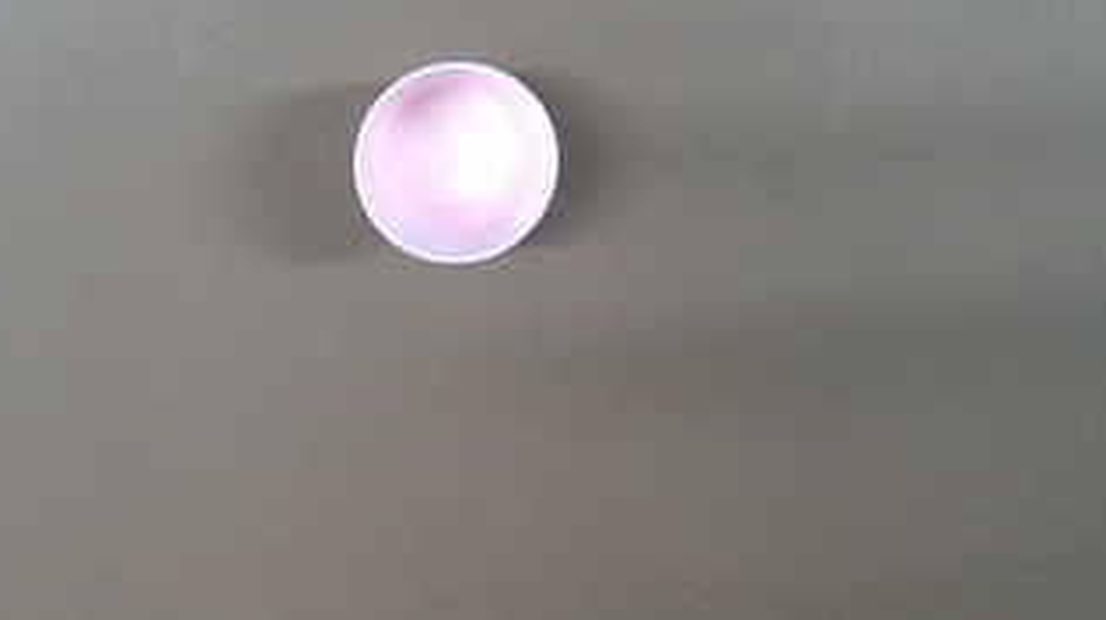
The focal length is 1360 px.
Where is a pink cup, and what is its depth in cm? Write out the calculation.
Position in the image: (453, 148)
Edge pixels: (355, 162), (558, 162)
Size in pixels = 558 − 355 = 203 px
Physical size ≈ 8.4 cm
Distance from the camera = focal length × physical size / size in pixels = 1360 × 8.4 / 203 = 56.3 cm
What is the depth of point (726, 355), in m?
0.615
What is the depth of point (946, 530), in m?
0.631
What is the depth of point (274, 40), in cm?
58.7
